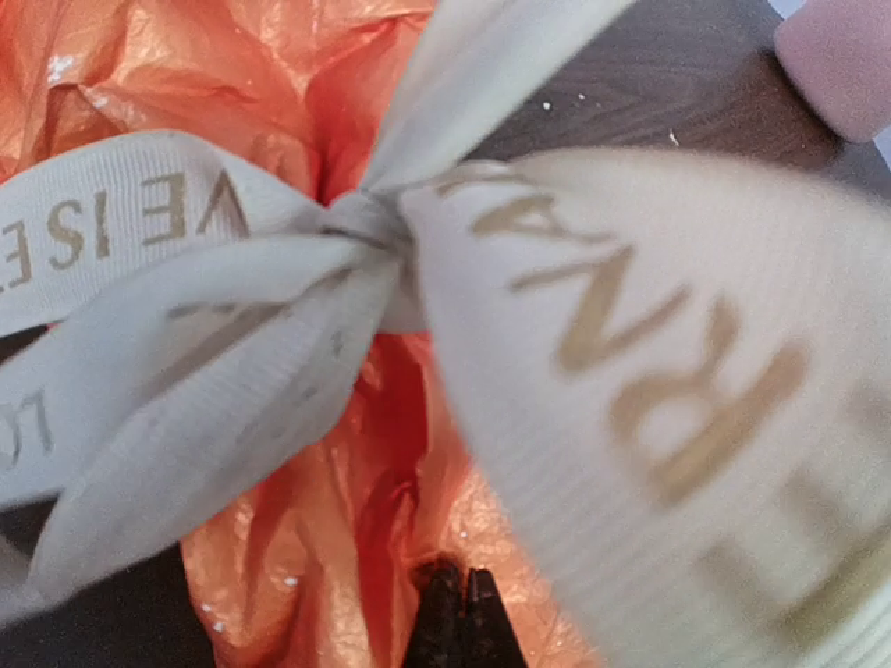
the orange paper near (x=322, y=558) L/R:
Left.
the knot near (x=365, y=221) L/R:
Left.
